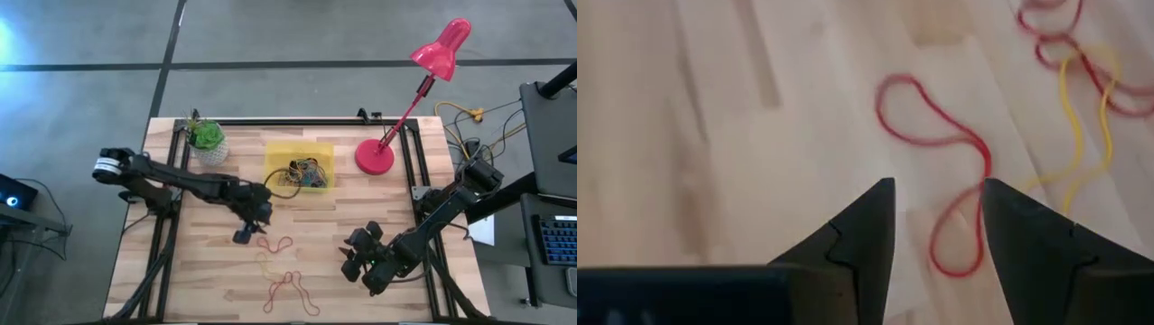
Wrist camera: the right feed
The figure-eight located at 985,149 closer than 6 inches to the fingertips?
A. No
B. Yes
B.
